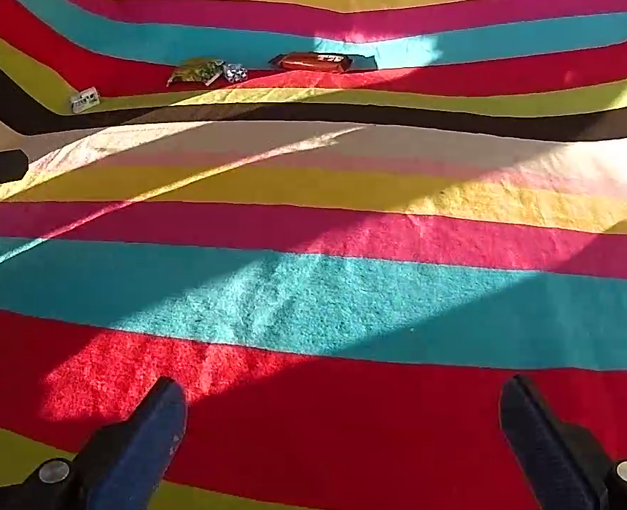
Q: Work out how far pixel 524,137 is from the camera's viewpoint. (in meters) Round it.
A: The camera is 0.34 meters from pixel 524,137.
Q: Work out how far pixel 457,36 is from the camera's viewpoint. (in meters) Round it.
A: The camera is 0.46 meters from pixel 457,36.
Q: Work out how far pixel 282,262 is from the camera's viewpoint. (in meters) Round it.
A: The camera is 0.23 meters from pixel 282,262.
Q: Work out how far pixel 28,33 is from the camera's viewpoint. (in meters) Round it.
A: The camera is 0.40 meters from pixel 28,33.
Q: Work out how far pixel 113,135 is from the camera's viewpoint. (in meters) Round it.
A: The camera is 0.37 meters from pixel 113,135.
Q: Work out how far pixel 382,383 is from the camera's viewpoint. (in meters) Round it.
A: The camera is 0.17 meters from pixel 382,383.
